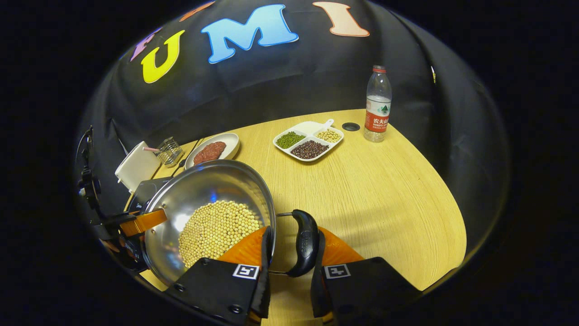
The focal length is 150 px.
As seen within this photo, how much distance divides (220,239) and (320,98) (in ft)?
1.929

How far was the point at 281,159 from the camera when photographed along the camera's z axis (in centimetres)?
36.8

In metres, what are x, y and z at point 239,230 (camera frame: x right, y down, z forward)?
(-0.075, 0.105, 0.182)

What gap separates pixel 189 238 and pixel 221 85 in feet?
1.945

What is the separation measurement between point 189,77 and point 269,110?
16.62 inches

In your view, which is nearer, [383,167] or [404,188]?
[404,188]

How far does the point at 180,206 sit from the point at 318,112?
588 millimetres

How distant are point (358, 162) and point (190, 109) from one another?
0.718m

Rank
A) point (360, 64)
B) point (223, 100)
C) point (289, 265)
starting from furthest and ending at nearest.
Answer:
point (223, 100) > point (360, 64) > point (289, 265)

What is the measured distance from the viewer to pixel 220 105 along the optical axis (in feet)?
1.711

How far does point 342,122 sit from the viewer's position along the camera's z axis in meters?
0.454

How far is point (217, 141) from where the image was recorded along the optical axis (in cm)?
50.0

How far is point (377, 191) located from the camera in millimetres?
234

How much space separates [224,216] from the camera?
0.207 m

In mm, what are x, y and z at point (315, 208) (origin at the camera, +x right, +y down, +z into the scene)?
(44, 82, 242)

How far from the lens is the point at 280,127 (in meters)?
0.508

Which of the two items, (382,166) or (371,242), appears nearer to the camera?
(371,242)

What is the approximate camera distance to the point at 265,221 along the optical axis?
173mm

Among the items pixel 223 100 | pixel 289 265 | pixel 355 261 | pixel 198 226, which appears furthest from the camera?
pixel 223 100

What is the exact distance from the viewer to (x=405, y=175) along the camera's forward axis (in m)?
0.238

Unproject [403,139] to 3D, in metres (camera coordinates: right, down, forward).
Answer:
(0.325, -0.088, 0.321)

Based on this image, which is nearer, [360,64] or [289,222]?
[289,222]

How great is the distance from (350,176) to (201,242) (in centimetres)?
31.0
